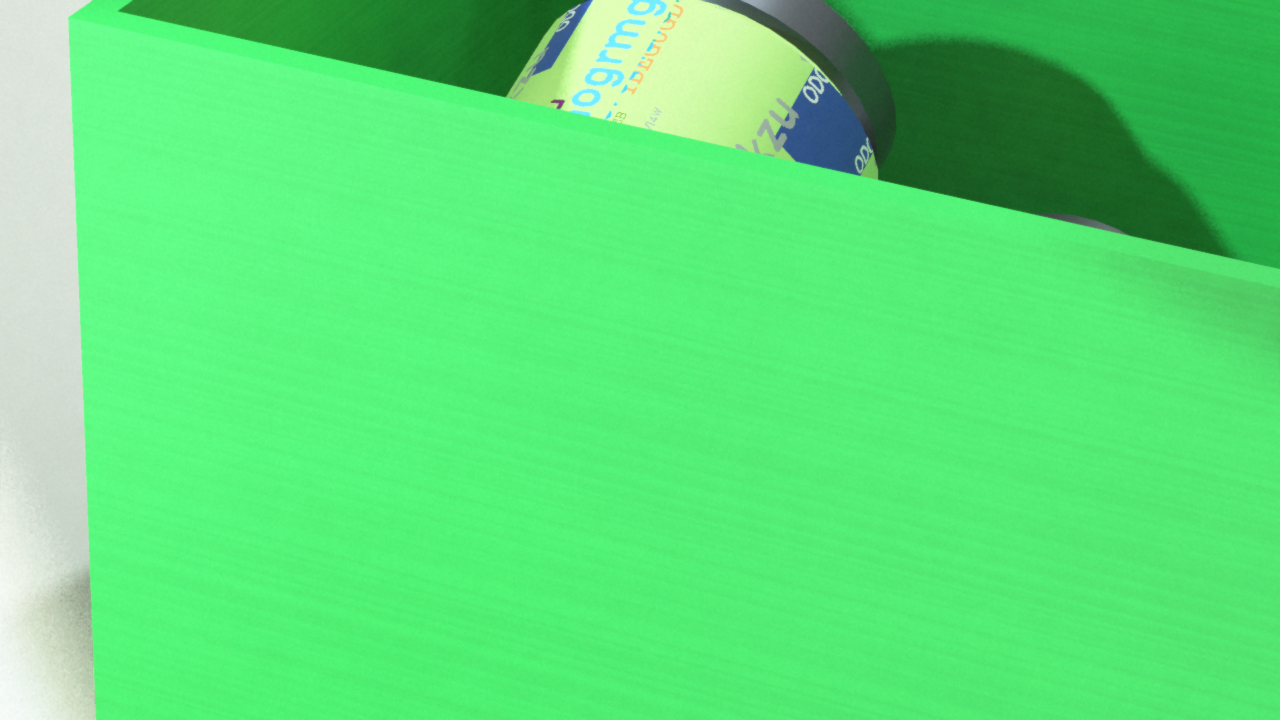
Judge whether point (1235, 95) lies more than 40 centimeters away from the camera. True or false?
true

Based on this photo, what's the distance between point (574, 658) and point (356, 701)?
around 5.3 centimeters

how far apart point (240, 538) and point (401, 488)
around 4.1 centimeters

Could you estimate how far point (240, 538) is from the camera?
around 83.0 centimeters

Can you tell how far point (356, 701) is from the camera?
around 83.6 centimeters

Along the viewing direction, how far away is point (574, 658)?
around 80.8 centimeters

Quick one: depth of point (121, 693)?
around 86.2 centimeters

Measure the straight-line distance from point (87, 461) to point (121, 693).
around 5.4 centimeters

